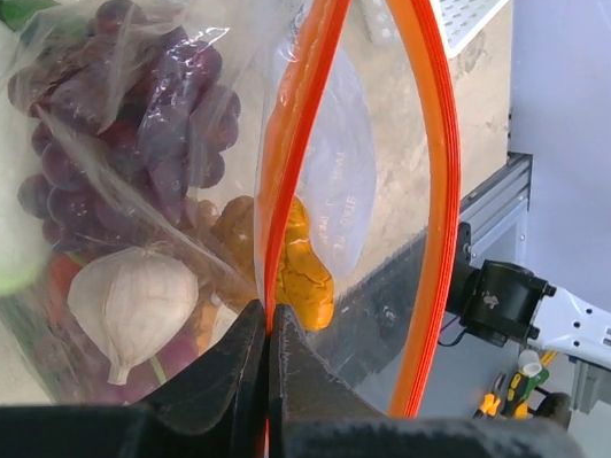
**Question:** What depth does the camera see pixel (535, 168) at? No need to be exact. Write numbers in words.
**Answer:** seven hundred seventy-nine millimetres

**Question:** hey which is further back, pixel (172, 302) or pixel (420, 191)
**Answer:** pixel (420, 191)

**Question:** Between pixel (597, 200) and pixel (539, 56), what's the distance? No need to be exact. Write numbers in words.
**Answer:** two hundred twenty-eight millimetres

